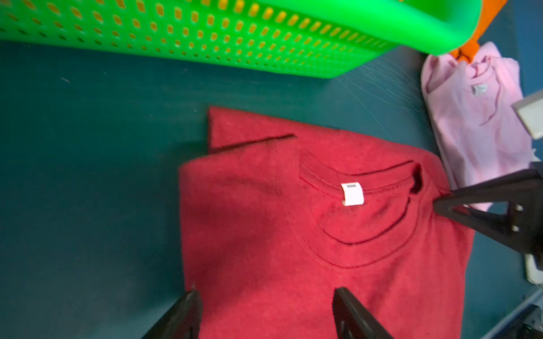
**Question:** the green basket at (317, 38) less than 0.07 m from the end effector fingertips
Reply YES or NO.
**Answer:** NO.

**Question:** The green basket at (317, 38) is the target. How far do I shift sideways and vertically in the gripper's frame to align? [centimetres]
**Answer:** right by 3.0, up by 10.6

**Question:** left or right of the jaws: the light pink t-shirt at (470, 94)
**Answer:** right

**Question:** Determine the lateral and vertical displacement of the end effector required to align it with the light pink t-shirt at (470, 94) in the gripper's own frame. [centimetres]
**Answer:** right by 28.7, up by 6.3

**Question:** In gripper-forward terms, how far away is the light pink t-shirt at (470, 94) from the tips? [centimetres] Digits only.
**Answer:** 22.8

